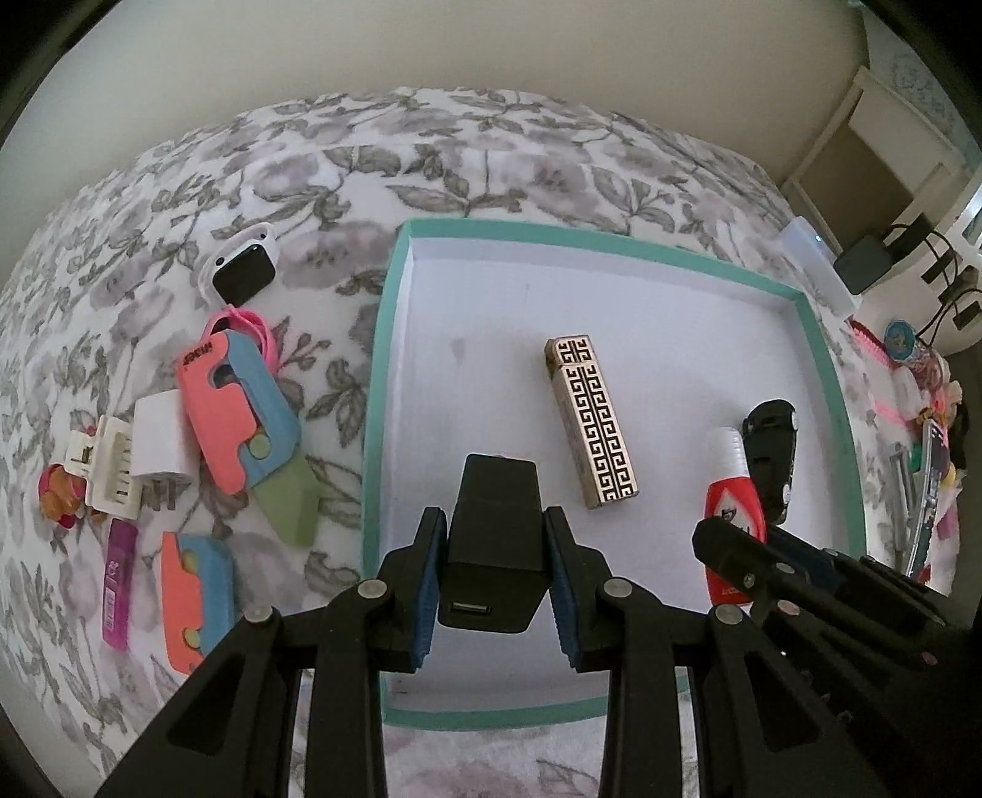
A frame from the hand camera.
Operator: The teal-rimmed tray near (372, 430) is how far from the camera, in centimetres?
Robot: 13.7 centimetres
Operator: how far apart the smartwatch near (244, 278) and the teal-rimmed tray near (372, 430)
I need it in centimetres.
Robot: 13.1 centimetres
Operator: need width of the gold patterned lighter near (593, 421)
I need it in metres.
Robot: 0.023 metres
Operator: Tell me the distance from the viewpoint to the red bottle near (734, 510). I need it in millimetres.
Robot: 122 millimetres
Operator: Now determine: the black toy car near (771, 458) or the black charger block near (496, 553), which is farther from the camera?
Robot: The black toy car
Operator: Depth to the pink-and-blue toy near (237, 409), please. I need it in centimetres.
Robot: 13.2 centimetres
